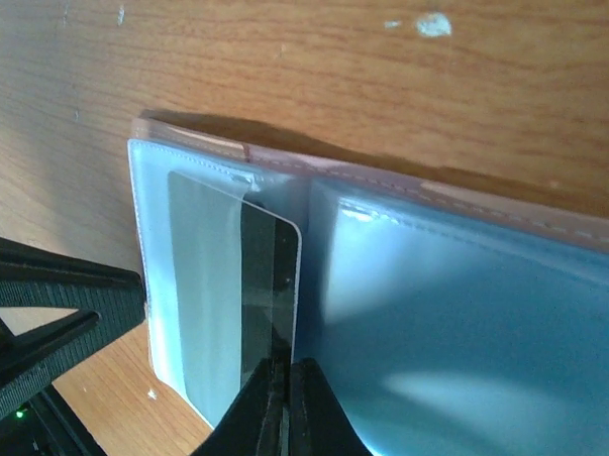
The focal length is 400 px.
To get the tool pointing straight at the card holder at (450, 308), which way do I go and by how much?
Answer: 2.9 centimetres to the right; 2.9 centimetres up
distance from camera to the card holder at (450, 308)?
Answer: ~7.1 centimetres
